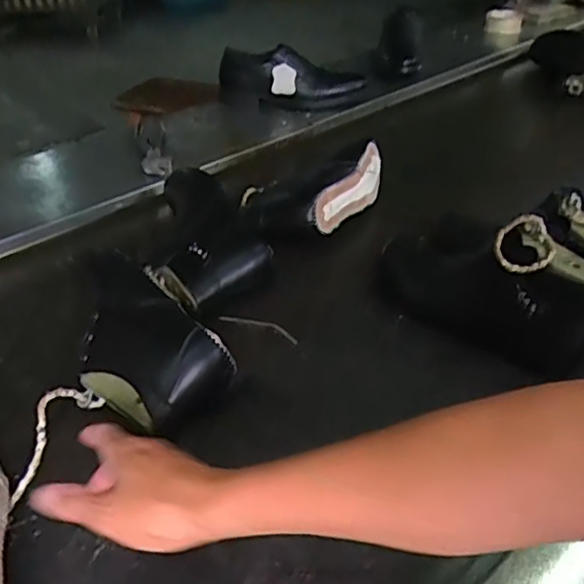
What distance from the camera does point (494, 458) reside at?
338 mm

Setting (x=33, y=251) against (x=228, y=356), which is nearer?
(x=228, y=356)

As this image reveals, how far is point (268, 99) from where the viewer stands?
3.554 ft

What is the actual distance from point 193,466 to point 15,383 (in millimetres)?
329

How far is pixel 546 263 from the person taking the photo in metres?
0.58

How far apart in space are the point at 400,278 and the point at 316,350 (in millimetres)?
127

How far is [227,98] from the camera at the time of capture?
3.663 ft

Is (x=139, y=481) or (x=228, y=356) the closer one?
(x=139, y=481)

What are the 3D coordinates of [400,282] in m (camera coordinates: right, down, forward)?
(0.124, -0.010, 0.696)

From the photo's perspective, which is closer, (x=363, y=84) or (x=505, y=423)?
(x=505, y=423)

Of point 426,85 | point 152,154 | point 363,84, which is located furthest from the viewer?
point 426,85

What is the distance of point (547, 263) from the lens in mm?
579

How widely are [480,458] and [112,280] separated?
0.43m

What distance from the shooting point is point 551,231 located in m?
0.60

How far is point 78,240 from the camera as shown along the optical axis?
844 millimetres

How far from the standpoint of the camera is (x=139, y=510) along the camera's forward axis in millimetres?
384

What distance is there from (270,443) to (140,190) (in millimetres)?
493

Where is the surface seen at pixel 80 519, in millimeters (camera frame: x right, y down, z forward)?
(-137, 148, 397)

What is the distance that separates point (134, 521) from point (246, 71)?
2.922ft

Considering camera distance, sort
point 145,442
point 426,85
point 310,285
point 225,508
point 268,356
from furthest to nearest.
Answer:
point 426,85 > point 310,285 > point 268,356 > point 145,442 > point 225,508

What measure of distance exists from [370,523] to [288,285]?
0.40 meters

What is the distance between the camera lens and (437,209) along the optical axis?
57.19 inches

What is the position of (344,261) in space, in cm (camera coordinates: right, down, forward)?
(6.5, -3.7, 75.5)
